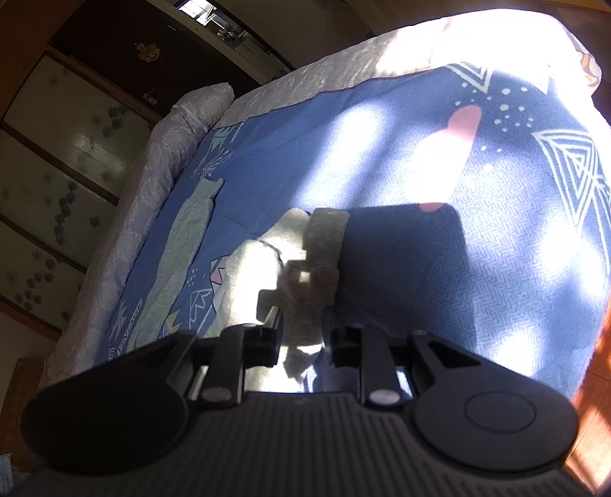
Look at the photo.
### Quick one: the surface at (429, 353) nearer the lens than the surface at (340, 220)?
yes

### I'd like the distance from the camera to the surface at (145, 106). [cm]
169.9 centimetres

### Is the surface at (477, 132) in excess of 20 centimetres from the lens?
no

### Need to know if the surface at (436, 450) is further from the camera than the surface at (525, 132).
no

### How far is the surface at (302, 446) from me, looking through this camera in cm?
4.3 centimetres

